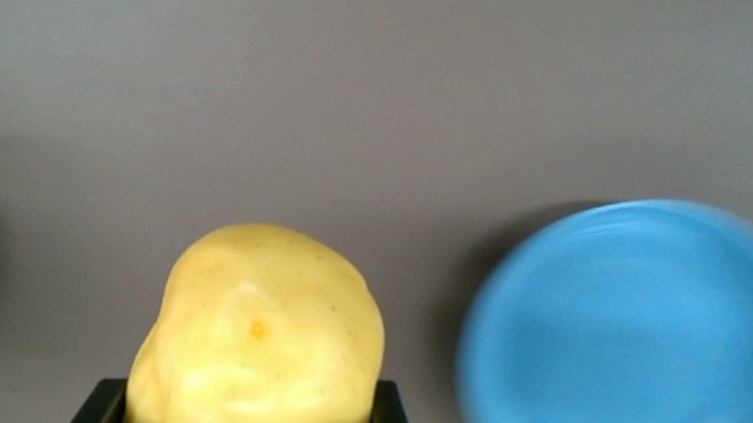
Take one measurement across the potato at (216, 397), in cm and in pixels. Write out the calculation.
Actual size ≈ 5.4 cm
Edges: (129, 383), (367, 422)
Size in the image = √((367 - 129)² + (422 - 383)²) = 241 px
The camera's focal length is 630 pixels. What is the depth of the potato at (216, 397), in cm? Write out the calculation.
Distance from the camera = focal length · actual size / size in the image = 630 · 5.4 / 241 = 14.1 cm
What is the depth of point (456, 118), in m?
0.384
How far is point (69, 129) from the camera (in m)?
0.400
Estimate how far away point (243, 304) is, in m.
0.134
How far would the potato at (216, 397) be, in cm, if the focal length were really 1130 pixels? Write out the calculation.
Distance from the camera = focal length · actual size / size in the image = 1130 · 5.4 / 241 = 25.3 cm
